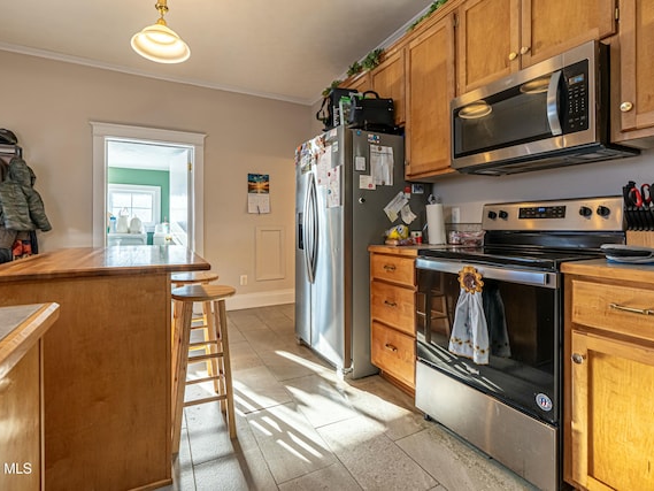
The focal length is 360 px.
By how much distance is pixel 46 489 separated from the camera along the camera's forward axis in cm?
126

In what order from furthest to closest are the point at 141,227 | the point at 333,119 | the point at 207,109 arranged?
1. the point at 141,227
2. the point at 207,109
3. the point at 333,119

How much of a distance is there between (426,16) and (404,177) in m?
1.00

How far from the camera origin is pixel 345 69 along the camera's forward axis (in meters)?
3.64

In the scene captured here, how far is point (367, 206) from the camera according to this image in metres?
2.39

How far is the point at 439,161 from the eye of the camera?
2209 mm

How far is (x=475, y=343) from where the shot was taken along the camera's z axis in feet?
4.99

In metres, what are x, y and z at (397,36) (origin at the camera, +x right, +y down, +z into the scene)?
(0.59, -1.74, 2.96)

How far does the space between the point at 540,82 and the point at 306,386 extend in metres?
2.11

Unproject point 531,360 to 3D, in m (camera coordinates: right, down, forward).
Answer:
(0.79, 0.45, 1.36)

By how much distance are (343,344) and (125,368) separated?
135cm

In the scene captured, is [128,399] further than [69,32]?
No

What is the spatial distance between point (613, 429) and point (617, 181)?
1.12 m

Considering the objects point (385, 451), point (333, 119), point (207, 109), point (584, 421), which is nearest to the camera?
point (584, 421)

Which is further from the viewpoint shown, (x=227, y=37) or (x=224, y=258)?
(x=224, y=258)

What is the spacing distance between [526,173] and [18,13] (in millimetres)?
3776

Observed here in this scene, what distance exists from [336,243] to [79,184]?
9.00 feet

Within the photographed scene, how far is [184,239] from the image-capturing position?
4165 millimetres

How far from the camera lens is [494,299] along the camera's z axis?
1.49 m

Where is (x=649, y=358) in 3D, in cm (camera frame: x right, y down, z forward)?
(98, 34, 105)

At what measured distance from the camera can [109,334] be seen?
1.33 meters

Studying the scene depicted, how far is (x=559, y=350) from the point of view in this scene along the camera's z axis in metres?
1.27

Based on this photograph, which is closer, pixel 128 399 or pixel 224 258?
pixel 128 399
